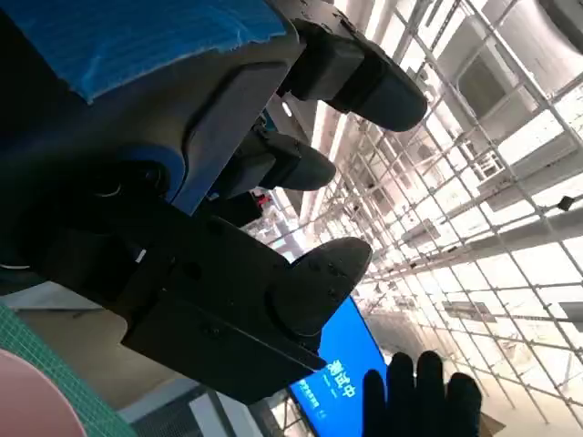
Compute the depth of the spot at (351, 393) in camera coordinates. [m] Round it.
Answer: The depth is 1.16 m.
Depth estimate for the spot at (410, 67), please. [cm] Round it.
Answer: Somewhere near 301 cm.
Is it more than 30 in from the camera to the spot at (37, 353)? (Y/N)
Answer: N.
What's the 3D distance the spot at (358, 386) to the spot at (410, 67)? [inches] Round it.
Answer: 107 in
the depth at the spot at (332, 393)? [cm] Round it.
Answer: Its depth is about 116 cm.
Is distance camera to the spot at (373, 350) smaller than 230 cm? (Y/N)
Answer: Y.
